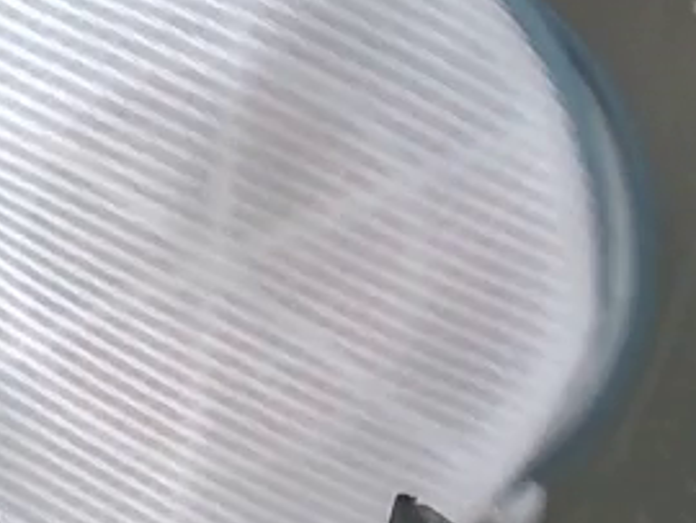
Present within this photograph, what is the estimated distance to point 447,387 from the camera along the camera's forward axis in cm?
20.4

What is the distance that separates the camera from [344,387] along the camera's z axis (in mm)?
201

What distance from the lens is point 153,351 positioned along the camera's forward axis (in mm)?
197

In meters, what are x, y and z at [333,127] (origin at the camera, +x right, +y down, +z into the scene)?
(-0.003, -0.025, 0.199)

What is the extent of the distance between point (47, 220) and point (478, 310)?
0.086m

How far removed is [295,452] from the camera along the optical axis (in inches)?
7.92

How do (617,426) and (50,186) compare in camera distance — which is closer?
(50,186)

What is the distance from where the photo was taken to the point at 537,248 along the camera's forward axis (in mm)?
205

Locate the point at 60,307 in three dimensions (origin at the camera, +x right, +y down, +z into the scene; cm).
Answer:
(-5.7, 0.9, 19.5)

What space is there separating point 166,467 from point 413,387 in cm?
5.2

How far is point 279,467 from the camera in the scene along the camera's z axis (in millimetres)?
201

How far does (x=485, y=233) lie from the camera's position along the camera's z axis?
0.669 ft

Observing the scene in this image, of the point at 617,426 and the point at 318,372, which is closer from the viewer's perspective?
the point at 318,372

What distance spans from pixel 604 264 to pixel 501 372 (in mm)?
30

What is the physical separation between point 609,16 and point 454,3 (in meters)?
0.184

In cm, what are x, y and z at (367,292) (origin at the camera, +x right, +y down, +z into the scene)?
(0.3, 0.6, 20.1)

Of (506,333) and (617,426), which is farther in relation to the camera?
(617,426)

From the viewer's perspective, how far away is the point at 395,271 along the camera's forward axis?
0.661 feet

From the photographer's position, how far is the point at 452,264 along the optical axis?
0.203 metres

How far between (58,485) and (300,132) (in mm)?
85
